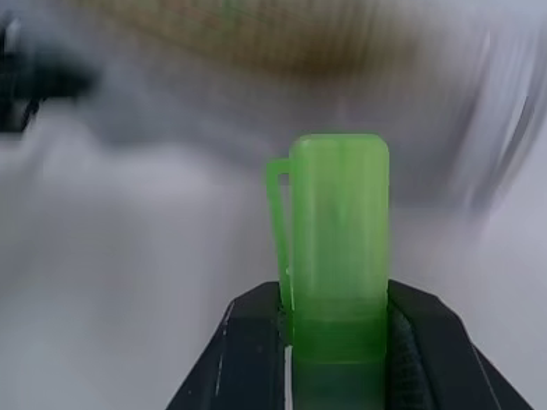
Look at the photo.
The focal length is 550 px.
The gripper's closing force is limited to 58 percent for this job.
Query: Between the point at x=336, y=239 and the spot at pixel x=7, y=106, what's the distance in mm?
Result: 247
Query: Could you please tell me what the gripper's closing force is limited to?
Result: The closing force is limited to 58 percent.
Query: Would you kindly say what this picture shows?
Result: It shows a dark gripper holding a translucent green plastic object above a blurry, pale background.
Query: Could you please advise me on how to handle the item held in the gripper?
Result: Please hold it with a gentle but steady grip, avoiding pressure on the thin strip along its side.
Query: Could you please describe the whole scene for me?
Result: A translucent green plastic object with a rounded-corner, elongated shape and a thin strip along one side is held between two dark gripper fingers. Behind it is a pale, whitish surface. The background is blurred, with a tan shape near the top, a dark shape at the upper left and greyish streaks on the right.
